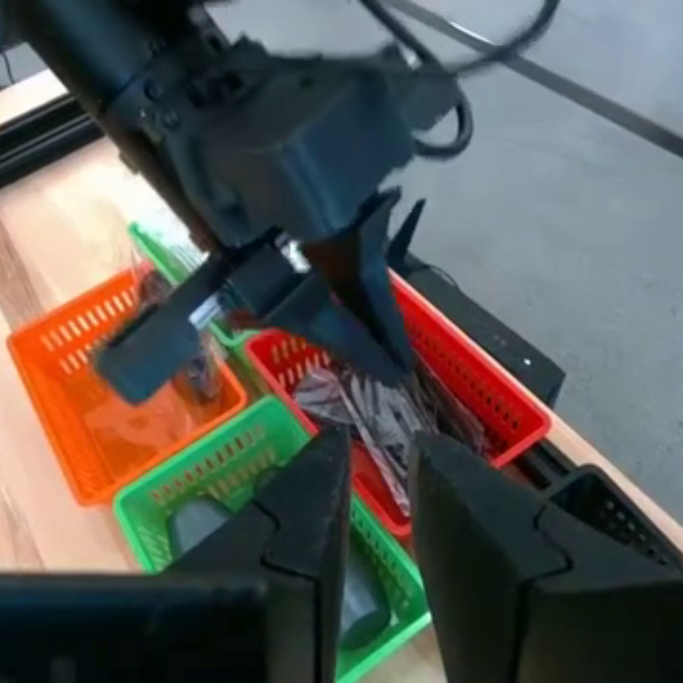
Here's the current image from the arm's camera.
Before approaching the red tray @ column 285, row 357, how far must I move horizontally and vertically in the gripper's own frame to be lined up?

The sideways and vertical offset from the gripper's axis to the red tray @ column 285, row 357 is 34 mm to the left and 92 mm down.

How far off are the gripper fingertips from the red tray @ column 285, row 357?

The red tray @ column 285, row 357 is 290 mm away.

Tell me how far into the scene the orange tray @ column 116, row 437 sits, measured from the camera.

Looks like 424 mm.

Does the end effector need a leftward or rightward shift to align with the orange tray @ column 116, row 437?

Pretty sure it's left.

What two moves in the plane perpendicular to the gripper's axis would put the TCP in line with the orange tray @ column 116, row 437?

Move the gripper 152 mm to the left and 154 mm down.

